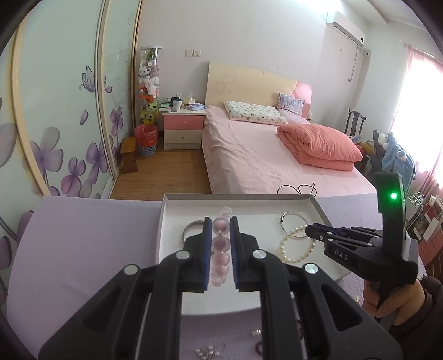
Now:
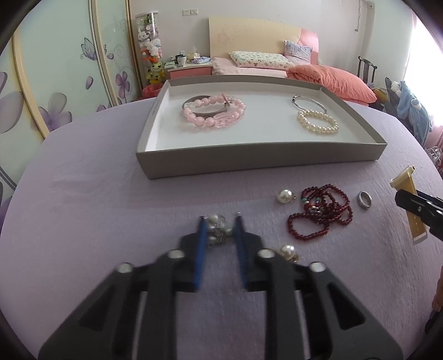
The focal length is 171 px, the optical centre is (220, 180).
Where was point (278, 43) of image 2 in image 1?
[272, 95]
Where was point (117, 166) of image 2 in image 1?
hidden
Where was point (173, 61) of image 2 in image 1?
[168, 103]
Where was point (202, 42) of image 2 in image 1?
[199, 86]
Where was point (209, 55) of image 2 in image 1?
[204, 102]
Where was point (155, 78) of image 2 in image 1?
[149, 118]
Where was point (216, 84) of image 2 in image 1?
[212, 201]
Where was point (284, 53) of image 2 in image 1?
[277, 105]
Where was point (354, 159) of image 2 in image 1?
hidden
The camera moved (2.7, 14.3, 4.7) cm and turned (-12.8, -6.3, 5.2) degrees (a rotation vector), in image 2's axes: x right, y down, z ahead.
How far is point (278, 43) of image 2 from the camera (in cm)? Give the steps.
In image 1: (272, 95)
Lens distortion: too large to triangulate
Depth ≈ 149.6 cm
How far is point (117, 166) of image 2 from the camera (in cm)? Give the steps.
In image 1: hidden, so can't triangulate
Depth ≈ 17.0 cm
